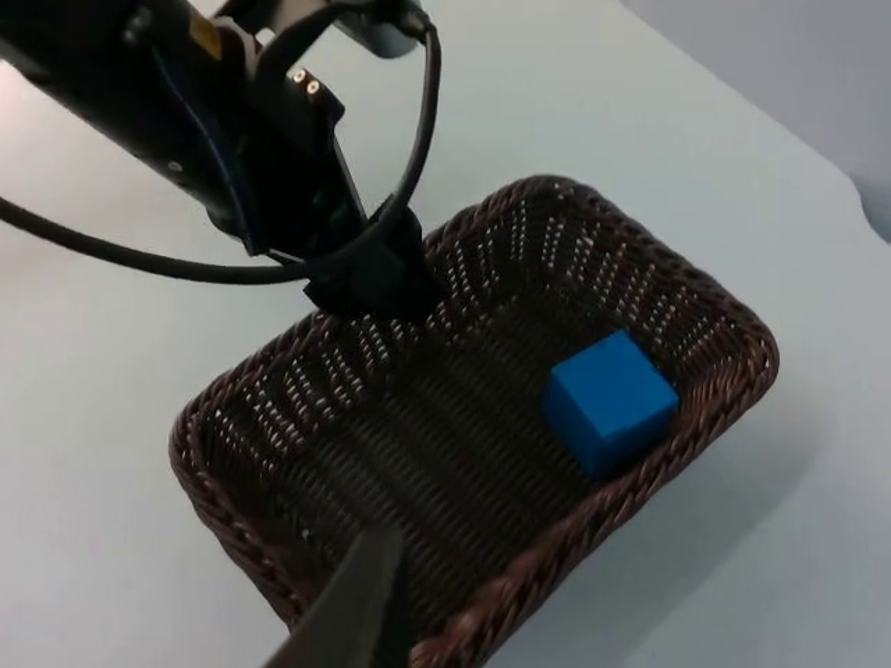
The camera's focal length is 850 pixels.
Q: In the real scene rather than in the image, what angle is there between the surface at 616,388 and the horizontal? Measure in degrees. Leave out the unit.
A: 1
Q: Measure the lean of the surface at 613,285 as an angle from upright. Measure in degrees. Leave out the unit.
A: 21
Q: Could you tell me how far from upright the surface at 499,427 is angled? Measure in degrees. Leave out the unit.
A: 89
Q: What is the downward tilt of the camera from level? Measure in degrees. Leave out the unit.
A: 56
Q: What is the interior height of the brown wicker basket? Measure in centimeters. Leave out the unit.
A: 5.9
